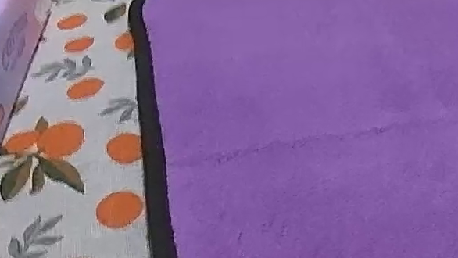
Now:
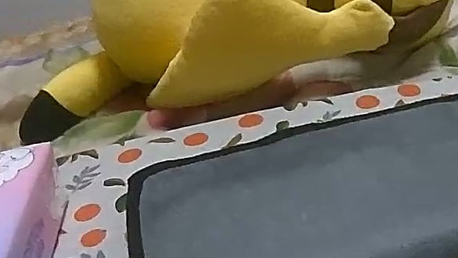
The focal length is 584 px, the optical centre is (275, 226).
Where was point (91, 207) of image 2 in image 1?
[77, 17]
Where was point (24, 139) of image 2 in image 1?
out of view
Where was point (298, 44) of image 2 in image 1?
out of view
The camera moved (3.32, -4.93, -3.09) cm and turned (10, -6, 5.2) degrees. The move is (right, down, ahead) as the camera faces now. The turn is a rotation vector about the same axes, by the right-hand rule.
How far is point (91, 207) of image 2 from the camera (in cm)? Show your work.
In image 1: (77, 17)
Lens distortion: too large to triangulate
Estimated depth: about 41.7 cm
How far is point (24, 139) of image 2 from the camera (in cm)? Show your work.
In image 1: out of view, so can't triangulate
Estimated depth: about 55.7 cm
